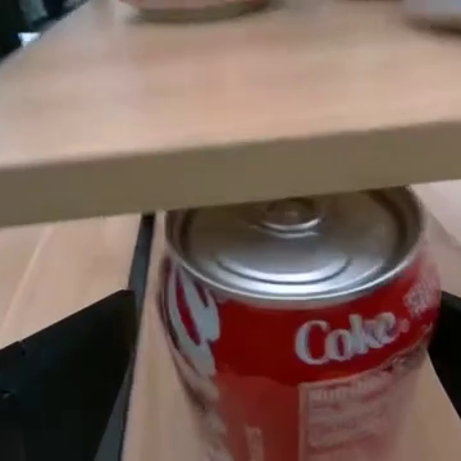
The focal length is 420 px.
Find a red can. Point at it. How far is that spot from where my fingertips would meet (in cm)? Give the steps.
Where the fingertips would meet: pixel (281, 303), depth ≈ 10.9 cm
Red can: pixel (291, 327), depth ≈ 7.4 cm
Ahead = object depth − fingertip depth = 7.4 − 10.9 = -3.5 cm
Right of the fingertips ≈ -0.2 cm
Down from the fingertips ≈ -0.2 cm
Total distance = √(ahead² + right² + down²) = √((-3.5)² + (-0.2)² + (-0.2)²) = 3.5 cm
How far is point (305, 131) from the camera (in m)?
0.067
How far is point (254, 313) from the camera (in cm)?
7.5
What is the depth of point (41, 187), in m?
0.068
